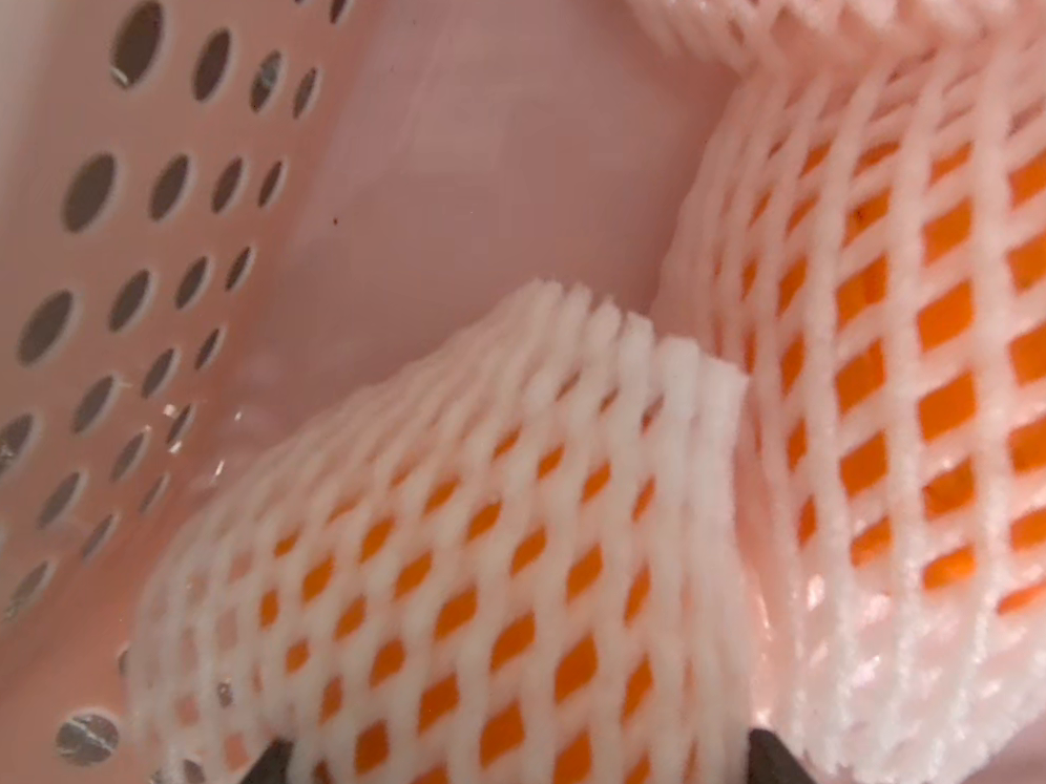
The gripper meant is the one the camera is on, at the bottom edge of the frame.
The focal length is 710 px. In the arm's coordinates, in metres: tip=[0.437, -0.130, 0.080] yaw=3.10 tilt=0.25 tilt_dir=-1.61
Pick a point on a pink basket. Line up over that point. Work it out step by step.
Pink basket: pixel (98, 277)
Where the gripper would land: (520, 759)
Error right in the picture ≈ -0.049 m
Error up in the picture ≈ 0.061 m
Picture right, in the arm's axes = (cos(yaw), sin(yaw)) = (cos(3.10), sin(3.10)) = (-0.999, 0.042)
Picture up, in the arm's axes = (-sin(yaw), cos(yaw)) = (-0.042, -0.999)
Move = error right × picture right + error up × picture up = -0.049 × (-0.999, 0.042) + 0.061 × (-0.042, -0.999) = (0.046, -0.063) m
Goal = tip + move = (0.437, -0.130) + (0.046, -0.063) = (0.483, -0.193) m
Length of the move = √(0.046² + (-0.063)²) = 0.078 m
Already lined up (within 0.02 m)? 0.078 ≥ 0.02, so no
